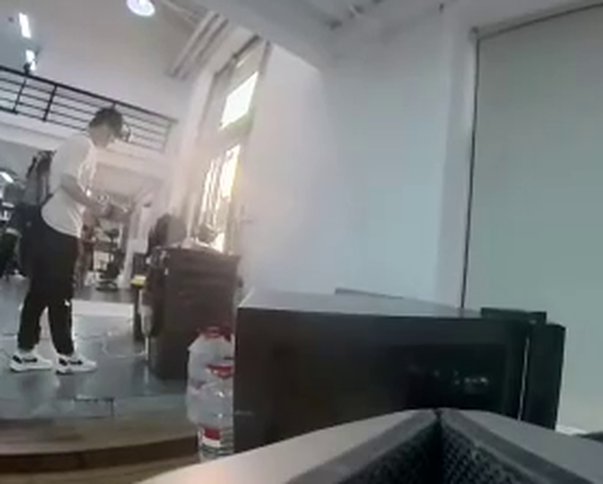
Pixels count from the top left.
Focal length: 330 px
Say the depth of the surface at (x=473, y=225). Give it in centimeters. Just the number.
156.2
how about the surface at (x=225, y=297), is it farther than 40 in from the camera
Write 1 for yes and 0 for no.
1
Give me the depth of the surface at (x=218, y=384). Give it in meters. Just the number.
1.786
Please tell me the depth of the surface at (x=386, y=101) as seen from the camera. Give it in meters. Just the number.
1.954
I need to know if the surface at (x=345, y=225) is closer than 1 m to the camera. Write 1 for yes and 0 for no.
0
